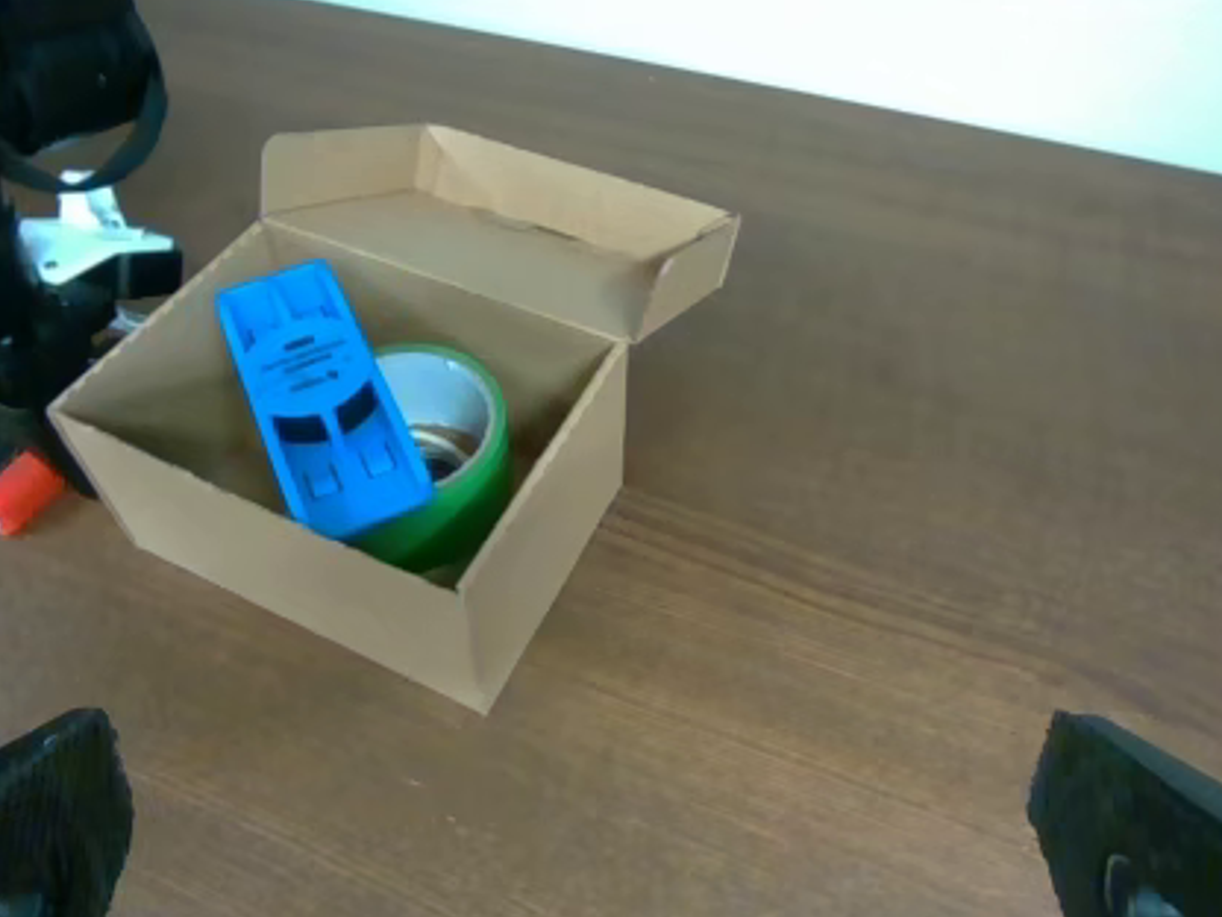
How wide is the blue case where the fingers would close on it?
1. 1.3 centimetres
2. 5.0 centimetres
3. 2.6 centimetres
2. 5.0 centimetres
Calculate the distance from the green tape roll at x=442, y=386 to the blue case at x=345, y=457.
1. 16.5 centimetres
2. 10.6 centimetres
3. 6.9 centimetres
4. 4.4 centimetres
3. 6.9 centimetres
